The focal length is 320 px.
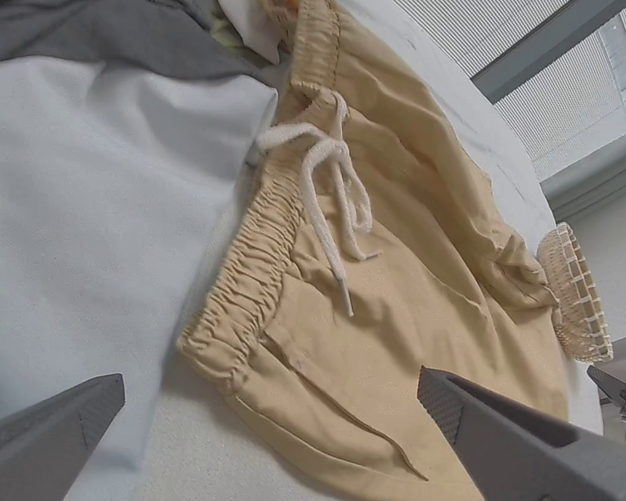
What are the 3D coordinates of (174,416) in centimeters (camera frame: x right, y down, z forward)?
(-5.1, 6.5, 10.7)

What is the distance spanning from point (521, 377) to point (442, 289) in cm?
16.8

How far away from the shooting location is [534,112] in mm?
1251

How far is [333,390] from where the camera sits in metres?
0.15

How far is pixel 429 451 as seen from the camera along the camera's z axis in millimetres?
193

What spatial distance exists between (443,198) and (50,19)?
0.872 feet

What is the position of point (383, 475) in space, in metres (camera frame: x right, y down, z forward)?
(0.043, 0.126, 0.159)

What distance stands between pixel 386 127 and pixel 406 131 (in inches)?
0.66

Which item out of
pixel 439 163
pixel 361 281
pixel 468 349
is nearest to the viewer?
pixel 361 281

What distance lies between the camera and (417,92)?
19.7cm

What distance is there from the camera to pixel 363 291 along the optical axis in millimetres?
182

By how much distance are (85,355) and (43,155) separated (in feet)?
0.22

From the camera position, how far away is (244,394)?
0.12 metres

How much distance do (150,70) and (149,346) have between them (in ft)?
0.39

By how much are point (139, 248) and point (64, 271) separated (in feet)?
0.10

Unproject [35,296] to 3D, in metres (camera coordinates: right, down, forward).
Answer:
(-0.081, 0.016, 0.071)

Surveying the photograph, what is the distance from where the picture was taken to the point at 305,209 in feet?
0.55

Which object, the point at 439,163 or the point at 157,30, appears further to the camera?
the point at 439,163

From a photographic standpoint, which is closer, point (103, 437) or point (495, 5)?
point (103, 437)

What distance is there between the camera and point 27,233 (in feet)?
0.23

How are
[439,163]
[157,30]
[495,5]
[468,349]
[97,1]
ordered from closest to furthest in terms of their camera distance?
[97,1], [157,30], [439,163], [468,349], [495,5]

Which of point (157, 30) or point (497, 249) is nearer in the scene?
point (157, 30)

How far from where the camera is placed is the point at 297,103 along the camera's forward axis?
17.9 cm
